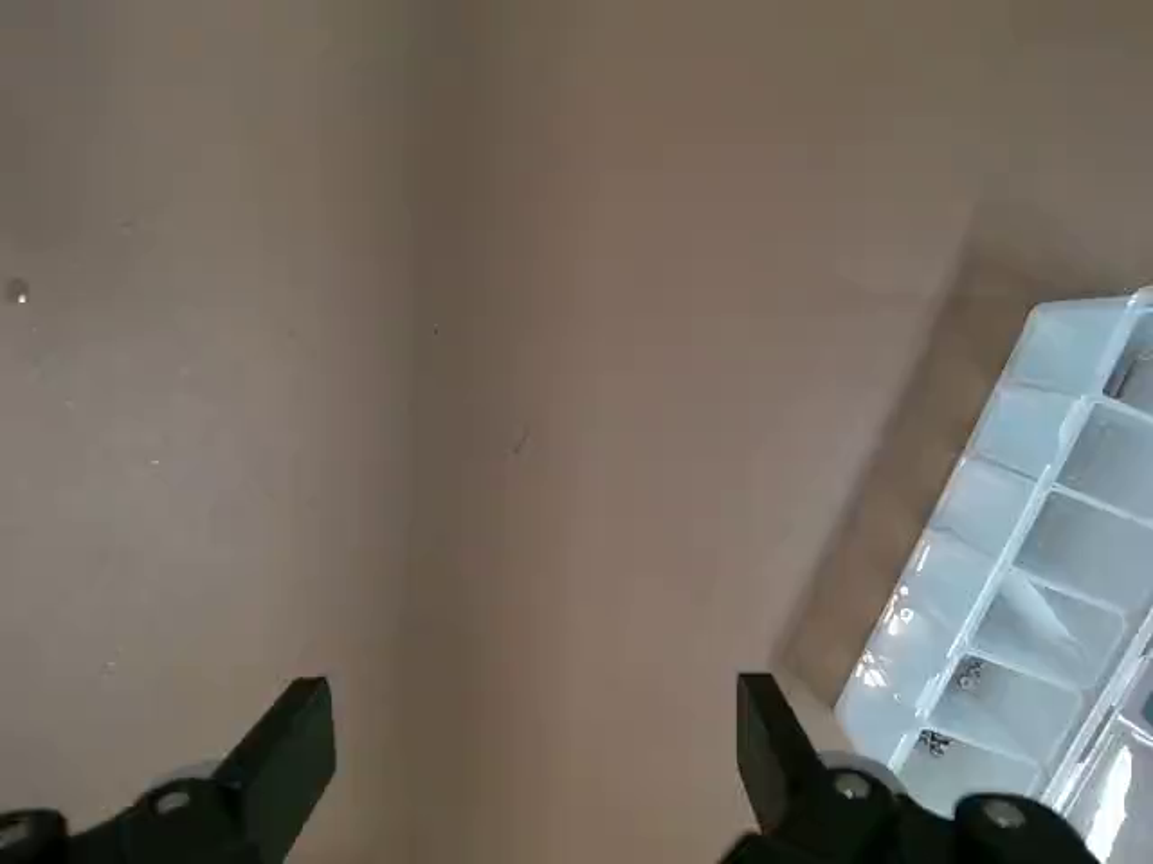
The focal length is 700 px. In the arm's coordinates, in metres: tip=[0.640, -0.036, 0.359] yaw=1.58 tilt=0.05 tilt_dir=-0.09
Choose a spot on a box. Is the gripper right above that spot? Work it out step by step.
Box: at (1025, 576)
Spot straight below the gripper: (571, 428)
Offset right in the picture ≈ 0.286 m
Offset up in the picture ≈ -0.085 m
Picture right, in the arm's axes = (cos(yaw), sin(yaw)) = (cos(1.58), sin(1.58)) = (-0.009, 1.000)
Picture up, in the arm's axes = (-sin(yaw), cos(yaw)) = (-1.000, -0.009)
Move = offset right × picture right + offset up × picture up = 0.286 × (-0.009, 1.000) + (-0.085) × (-1.000, -0.009) = (0.082, 0.287) m
Target = tip + move = (0.640, -0.036) + (0.082, 0.287) = (0.722, 0.251) m
Distance to move = √(0.082² + 0.287²) = 0.298 m
Lined up (within 0.02 m)? 0.298 ≥ 0.02, so no
